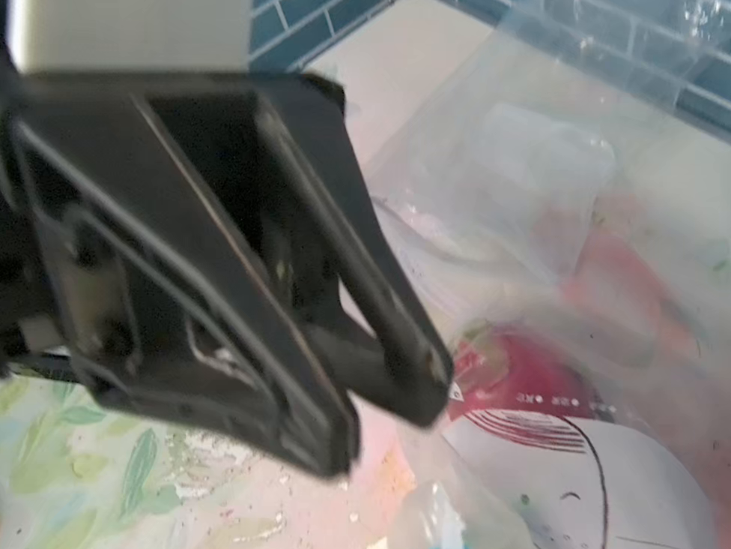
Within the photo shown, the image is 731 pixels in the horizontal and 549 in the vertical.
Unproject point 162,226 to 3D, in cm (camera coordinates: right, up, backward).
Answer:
(-3.4, 0.7, -9.4)

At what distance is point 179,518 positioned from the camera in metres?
0.398

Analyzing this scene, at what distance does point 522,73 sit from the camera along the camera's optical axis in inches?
22.67

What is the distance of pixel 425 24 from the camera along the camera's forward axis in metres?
0.675

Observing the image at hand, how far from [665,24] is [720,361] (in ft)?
1.029

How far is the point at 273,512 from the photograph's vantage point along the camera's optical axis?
0.381 m

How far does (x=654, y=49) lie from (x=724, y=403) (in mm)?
343

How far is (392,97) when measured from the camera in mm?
613

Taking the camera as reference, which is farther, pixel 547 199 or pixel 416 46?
pixel 416 46

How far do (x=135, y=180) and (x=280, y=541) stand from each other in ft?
1.104

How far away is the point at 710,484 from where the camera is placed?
305 millimetres

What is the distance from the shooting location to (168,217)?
0.095 metres

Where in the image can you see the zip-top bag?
(608,499)

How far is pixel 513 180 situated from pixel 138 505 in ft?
1.383

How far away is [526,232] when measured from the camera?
0.457 metres

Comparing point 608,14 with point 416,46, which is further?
point 416,46

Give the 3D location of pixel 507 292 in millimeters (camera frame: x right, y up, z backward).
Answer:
(126, -15, -428)

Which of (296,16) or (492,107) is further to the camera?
(296,16)
